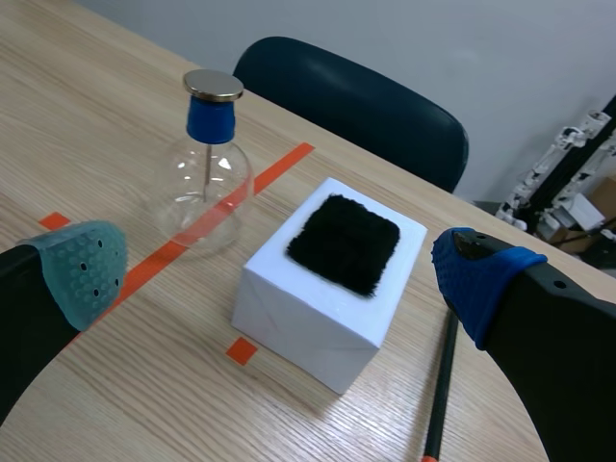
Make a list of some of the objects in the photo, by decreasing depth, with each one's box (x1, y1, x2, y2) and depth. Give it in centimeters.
1. dark blue chair: [234, 37, 468, 192]; 63.5 cm
2. clear glass bottle: [148, 69, 253, 253]; 32.2 cm
3. black fur patch: [287, 195, 399, 296]; 30.6 cm
4. black rod: [423, 311, 458, 462]; 27.7 cm
5. white box: [232, 178, 426, 394]; 26.3 cm

